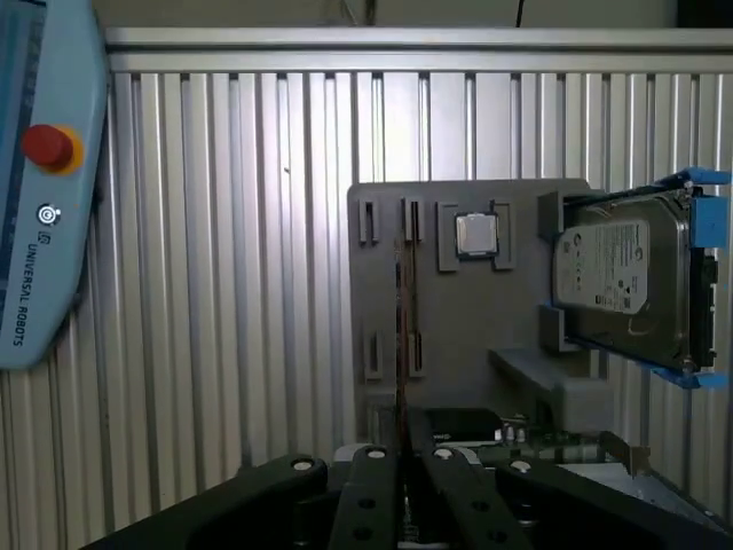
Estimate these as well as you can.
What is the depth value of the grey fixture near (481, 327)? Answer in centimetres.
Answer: That's 38.5 centimetres.
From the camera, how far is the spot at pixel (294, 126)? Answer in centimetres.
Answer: It's 37.6 centimetres away.
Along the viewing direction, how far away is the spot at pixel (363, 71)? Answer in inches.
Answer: I'd say 14.8 inches.
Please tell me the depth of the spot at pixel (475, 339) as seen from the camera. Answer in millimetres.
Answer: Maybe 385 millimetres.
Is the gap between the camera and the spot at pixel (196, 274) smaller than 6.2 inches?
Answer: No.
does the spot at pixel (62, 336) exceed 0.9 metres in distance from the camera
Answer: No.
